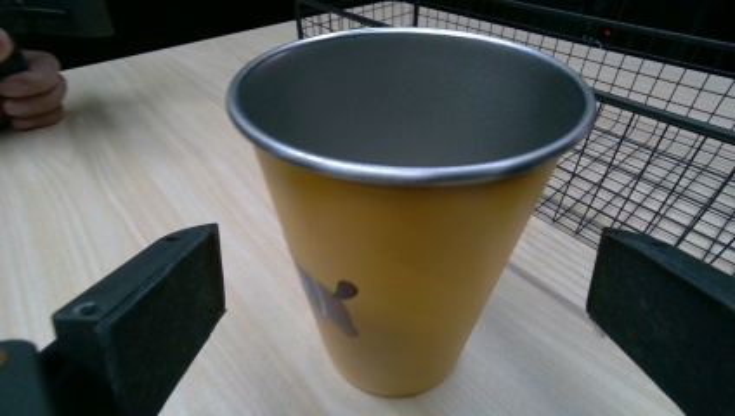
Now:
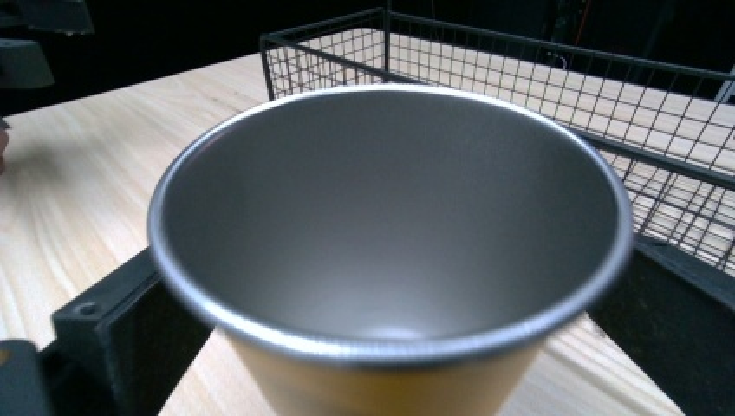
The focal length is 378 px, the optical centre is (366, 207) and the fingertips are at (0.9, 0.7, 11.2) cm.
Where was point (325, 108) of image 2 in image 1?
[358, 45]
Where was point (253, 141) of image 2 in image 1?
[300, 65]
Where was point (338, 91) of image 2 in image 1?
[371, 31]
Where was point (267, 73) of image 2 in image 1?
[301, 36]
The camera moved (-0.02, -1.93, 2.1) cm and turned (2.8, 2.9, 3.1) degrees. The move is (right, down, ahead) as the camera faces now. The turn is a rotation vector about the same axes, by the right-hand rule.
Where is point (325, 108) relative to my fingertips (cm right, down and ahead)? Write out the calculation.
In image 1: (358, 45)
Lens distortion: small
Corrected for the turn = (358, 45) rotated by (-2.8, -2.9, -3.1) degrees = (331, 67)
Disparity in y = 67 - 108 = -41 px
Pixels from centre = 67 - 207 = -140 px
Depth = (focal length * move down - pixels from centre * move ahead) / disparity = (378 * (-1.93) - (-140) * 2.1) / (-41) = (-729.54 - (-294)) / (-41) = -435.54 / (-41) = 10.6 cm
Right of the camera = (x - centre x) * depth / focal length = (325 - 366) * 10.6 / 378 = -1.1 cm
Down from the camera = (y - centre y) * depth / focal length = (108 - 207) * 10.6 / 378 = -2.8 cm
Offset = (right, down, depth) - fingertips = (-1.1, -2.8, 10.6) - (0.9, 0.7, 11.2) = (-2.0, -3.5, -0.6) cm
Between the fingers? no
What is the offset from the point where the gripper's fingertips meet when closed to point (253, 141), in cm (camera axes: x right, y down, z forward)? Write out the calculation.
In image 1: (300, 65)
Lens distortion: small
Corrected for the turn = (300, 65) rotated by (-2.8, -2.9, -3.1) degrees = (274, 89)
Disparity in y = 89 - 141 = -52 px
Pixels from centre = 89 - 207 = -118 px
Depth = (focal length * move down - pixels from centre * move ahead) / disparity = (378 * (-1.93) - (-118) * 2.1) / (-52) = (-729.54 - (-247.8)) / (-52) = -481.74 / (-52) = 9.3 cm
Right of the camera = (x - centre x) * depth / focal length = (253 - 366) * 9.3 / 378 = -2.8 cm
Down from the camera = (y - centre y) * depth / focal length = (141 - 207) * 9.3 / 378 = -1.6 cm
Offset = (right, down, depth) - fingertips = (-2.8, -1.6, 9.3) - (0.9, 0.7, 11.2) = (-3.7, -2.3, -1.9) cm
Between the fingers? no
